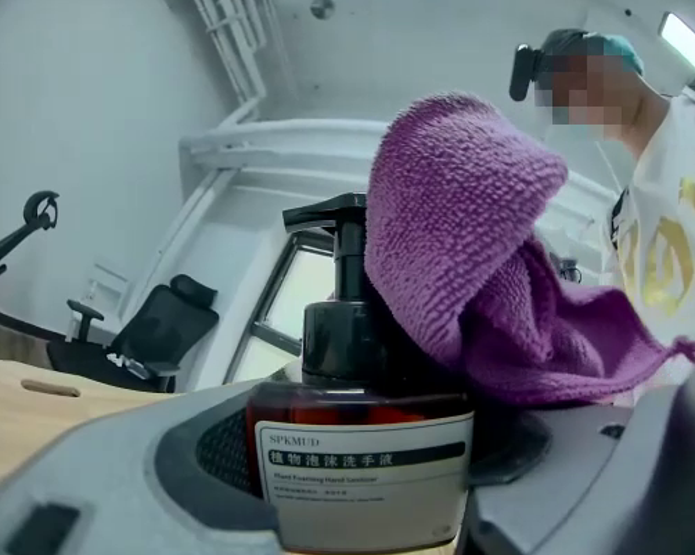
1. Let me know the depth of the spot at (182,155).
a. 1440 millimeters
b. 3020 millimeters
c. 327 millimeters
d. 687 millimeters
a
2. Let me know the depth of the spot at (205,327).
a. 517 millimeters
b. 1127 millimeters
b
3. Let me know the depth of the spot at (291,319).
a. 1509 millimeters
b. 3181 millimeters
a
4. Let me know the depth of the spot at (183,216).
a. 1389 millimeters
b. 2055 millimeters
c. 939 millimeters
a
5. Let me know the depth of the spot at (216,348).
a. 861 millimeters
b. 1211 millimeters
b
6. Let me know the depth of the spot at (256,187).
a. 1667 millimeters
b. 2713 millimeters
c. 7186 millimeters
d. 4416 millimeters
a
